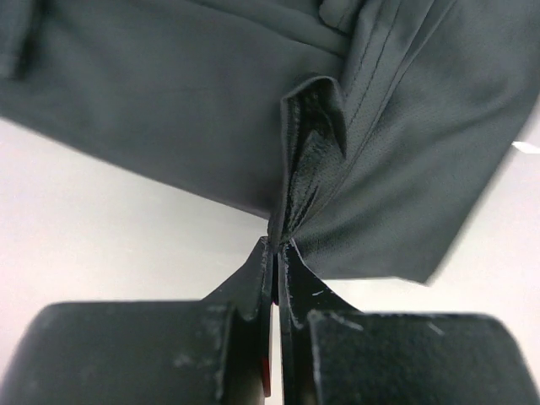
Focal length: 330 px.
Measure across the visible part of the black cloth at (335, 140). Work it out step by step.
Actual size: about 26.3 cm
Endpoints: (59, 140), (511, 140)
Size in the image = 511 - 59 = 452 px
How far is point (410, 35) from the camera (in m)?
0.160
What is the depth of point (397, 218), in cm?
18.8
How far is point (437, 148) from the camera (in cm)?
17.7
